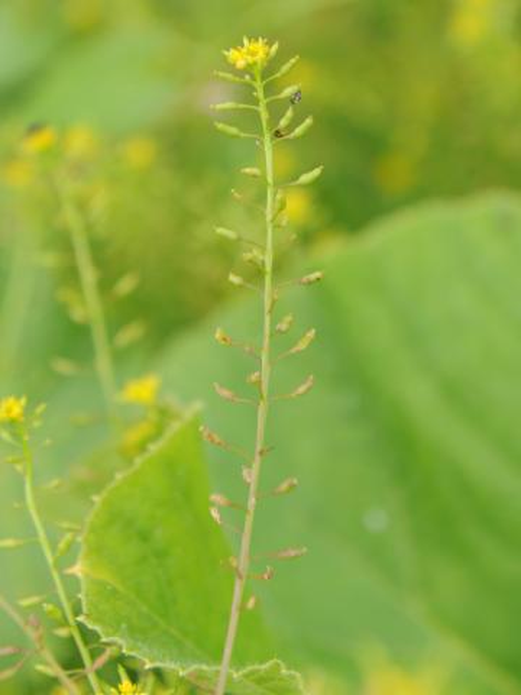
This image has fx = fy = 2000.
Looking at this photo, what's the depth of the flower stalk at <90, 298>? Maybe 55.5 cm.
